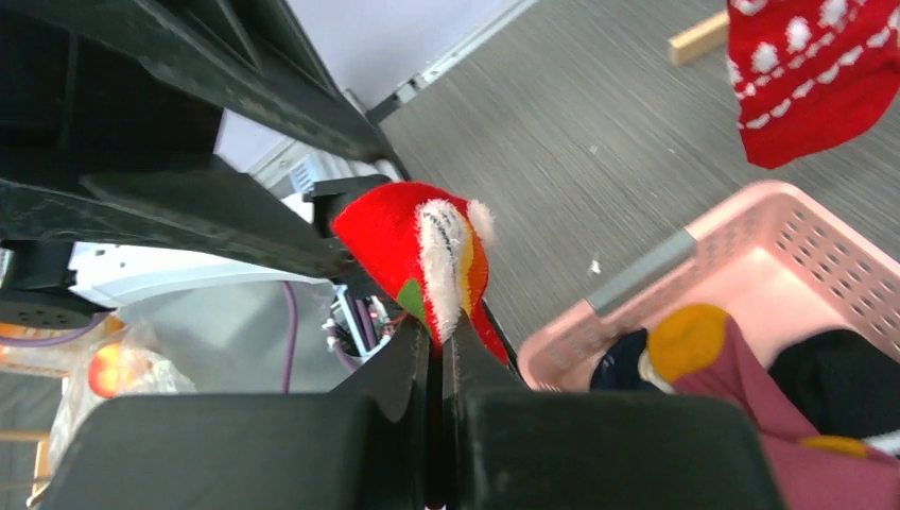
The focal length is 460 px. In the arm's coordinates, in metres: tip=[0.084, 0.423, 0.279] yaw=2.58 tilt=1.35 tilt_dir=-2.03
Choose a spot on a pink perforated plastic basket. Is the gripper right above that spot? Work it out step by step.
Pink perforated plastic basket: at (769, 260)
Where the gripper would land: (435, 316)
Gap right in the picture ≈ 0.156 m
Gap up in the picture ≈ 0.100 m
Picture right, in the arm's axes = (cos(yaw), sin(yaw)) = (cos(2.58), sin(2.58)) = (-0.846, 0.533)
Picture up, in the arm's axes = (-sin(yaw), cos(yaw)) = (-0.533, -0.846)
Move = gap right * picture right + gap up * picture up = 0.156 * (-0.846, 0.533) + 0.100 * (-0.533, -0.846) = (-0.185, -0.001) m
Target = tip + move = (0.084, 0.423) + (-0.185, -0.001) = (-0.101, 0.422) m
Length of the move = sqrt((-0.185)^2 + (-0.001)^2) = 0.185 m
Lined up (within 0.02 m)? 0.185 >= 0.02, so no
